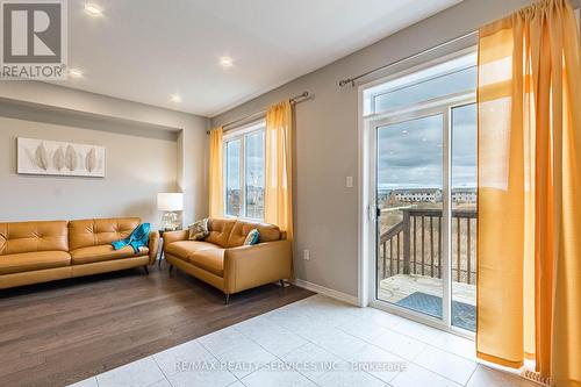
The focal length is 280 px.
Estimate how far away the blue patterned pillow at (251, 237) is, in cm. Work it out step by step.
Edge pixels: (252, 229), (252, 245)
Real size ≈ 20.7 cm
Size in pixels = 245 − 229 = 16 px
Distance = focal length × real size / size in pixels = 280 × 20.7 / 16 = 362.2 cm
